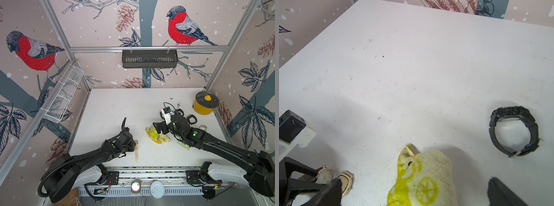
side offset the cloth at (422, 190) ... right by 0.3 inches
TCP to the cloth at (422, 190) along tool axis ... 2.4 inches
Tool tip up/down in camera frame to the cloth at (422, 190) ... down
